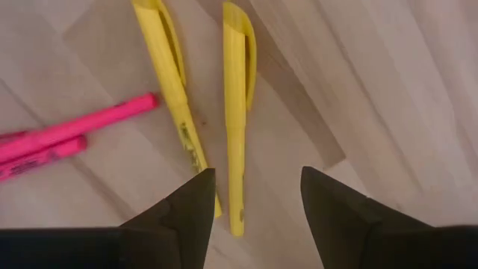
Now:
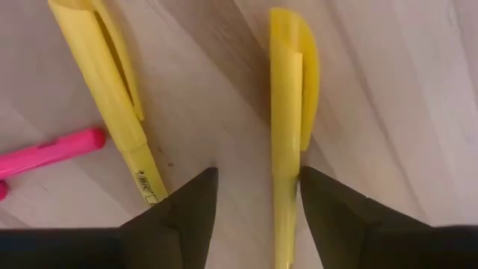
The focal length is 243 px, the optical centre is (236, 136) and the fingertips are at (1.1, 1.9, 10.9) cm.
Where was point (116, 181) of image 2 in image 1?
[164, 136]
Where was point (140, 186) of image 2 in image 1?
[182, 135]
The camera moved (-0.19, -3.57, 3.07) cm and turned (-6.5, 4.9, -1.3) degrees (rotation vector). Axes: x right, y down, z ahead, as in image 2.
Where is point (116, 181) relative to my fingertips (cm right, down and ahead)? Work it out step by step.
Match in image 1: (164, 136)
Lens distortion: small
Corrected for the turn = (164, 136) rotated by (6.5, -4.9, 1.3) degrees = (140, 106)
Shift in y = 106 - 181 = -75 px
Pixels from centre = 106 - 136 = -30 px
Depth = (focal length × move down - pixels from centre × move ahead) / shift = (243 × (-3.57) - (-30) × 3.07) / (-75) = (-867.51 - (-92.1)) / (-75) = -775.41 / (-75) = 10.3 cm
Right of the camera = (x - centre x) × depth / focal length = (116 - 236) × 10.3 / 243 = -5.1 cm
Down from the camera = (y - centre y) × depth / focal length = (181 - 136) × 10.3 / 243 = 1.9 cm
From the fingertips = (right, down, depth) - fingertips = (-5.1, 1.9, 10.3) - (1.1, 1.9, 10.9) = (-6.2, 0.0, -0.6) cm
Between the fingers? no
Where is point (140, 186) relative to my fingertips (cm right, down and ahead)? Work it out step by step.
Match in image 1: (182, 135)
Lens distortion: small
Corrected for the turn = (182, 135) rotated by (6.5, -4.9, 1.3) degrees = (160, 105)
Shift in y = 105 - 186 = -81 px
Pixels from centre = 105 - 136 = -31 px
Depth = (focal length × move down - pixels from centre × move ahead) / shift = (243 × (-3.57) - (-31) × 3.07) / (-81) = (-867.51 - (-95.17)) / (-81) = -772.34 / (-81) = 9.5 cm
Right of the camera = (x - centre x) × depth / focal length = (140 - 236) × 9.5 / 243 = -3.8 cm
Down from the camera = (y - centre y) × depth / focal length = (186 - 136) × 9.5 / 243 = 2.0 cm
From the fingertips = (right, down, depth) - fingertips = (-3.8, 2.0, 9.5) - (1.1, 1.9, 10.9) = (-4.9, 0.1, -1.4) cm
Between the fingers? maybe
